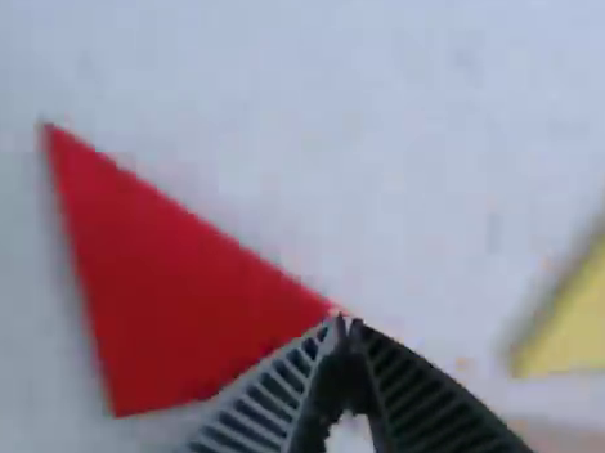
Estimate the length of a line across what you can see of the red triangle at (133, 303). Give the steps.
True size ~ 3.9 cm
Endpoints: (96, 361), (192, 214)
Apparent size = sqrt((192 - 96)**2 + (361 - 214)**2) = 176 px
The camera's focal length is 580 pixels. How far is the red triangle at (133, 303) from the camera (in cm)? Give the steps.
Depth = focal length * true size / apparent size = 580 * 3.9 / 176 = 12.9 cm
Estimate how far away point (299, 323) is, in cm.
13.8
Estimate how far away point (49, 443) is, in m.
0.132
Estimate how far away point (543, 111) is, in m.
0.157
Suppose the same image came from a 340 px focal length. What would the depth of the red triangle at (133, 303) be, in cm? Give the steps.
Depth = focal length * true size / apparent size = 340 * 3.9 / 176 = 7.5 cm
